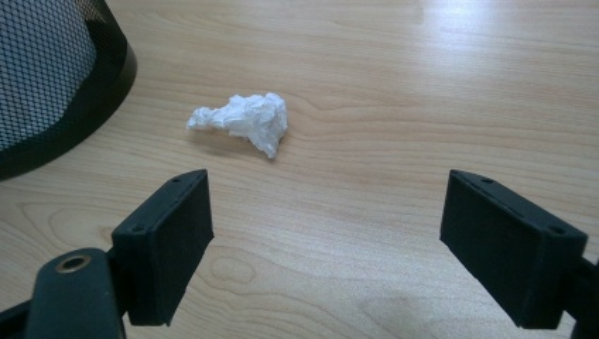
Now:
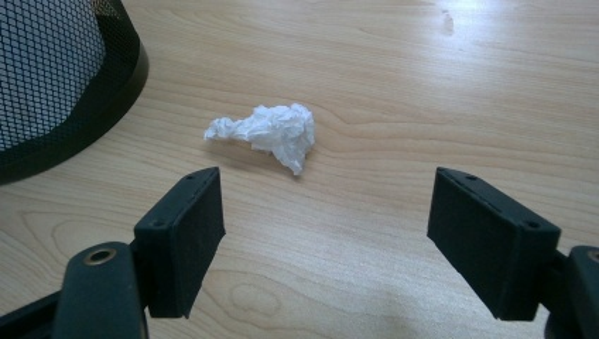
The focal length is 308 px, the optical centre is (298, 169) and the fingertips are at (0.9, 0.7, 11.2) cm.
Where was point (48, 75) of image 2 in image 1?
[40, 75]
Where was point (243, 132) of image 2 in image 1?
[219, 119]
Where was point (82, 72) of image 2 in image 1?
[74, 73]
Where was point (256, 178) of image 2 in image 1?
[235, 163]
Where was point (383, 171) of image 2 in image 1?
[352, 151]
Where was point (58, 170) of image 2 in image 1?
[53, 164]
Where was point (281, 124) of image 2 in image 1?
[253, 111]
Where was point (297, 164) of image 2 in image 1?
[270, 147]
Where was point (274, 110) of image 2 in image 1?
[249, 99]
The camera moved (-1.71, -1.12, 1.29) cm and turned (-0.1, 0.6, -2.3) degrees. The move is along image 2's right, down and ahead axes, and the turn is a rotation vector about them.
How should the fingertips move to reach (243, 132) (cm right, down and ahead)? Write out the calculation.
Match in image 1: (219, 119)
Lens distortion: small
With the camera's turn undone = (219, 119) rotated by (0.1, -0.6, 2.3) degrees = (218, 115)
Parallax in x = 218 − 243 = -25 px
Pixels from centre = 218 − 298 = -80 px
Depth = (focal length × move right − pixels from centre × move ahead) / parallax = (308 × (-1.71) − (-80) × 1.29) / (-25) = (-526.68 − (-103.2)) / (-25) = -423.48 / (-25) = 16.9 cm
Right of the camera = (x − centre x) × depth / focal length = (243 − 298) × 16.9 / 308 = -3.0 cm
Down from the camera = (y − centre y) × depth / focal length = (132 − 169) × 16.9 / 308 = -2.0 cm
From the fingertips = (right, down, depth) − fingertips = (-3.0, -2.0, 16.9) − (0.9, 0.7, 11.2) = (-3.9, -2.7, 5.7) cm
Is that point where the fingertips would close? no
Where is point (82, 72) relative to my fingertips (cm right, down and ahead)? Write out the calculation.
Match in image 1: (74, 73)
Lens distortion: small
With the camera's turn undone = (74, 73) rotated by (0.1, -0.6, 2.3) degrees = (73, 63)
Parallax in x = 73 − 82 = -9 px, too small to triangulate
Depth ≈ 23.0 cm
Right of the camera ≈ -16.3 cm
Down from the camera ≈ -7.3 cm
From the fingertips = (right, down, depth) − fingertips = (-16.3, -7.3, 23.0) − (0.9, 0.7, 11.2) = (-17.2, -8.0, 11.8) cm
Is that point where the fingertips would close? no
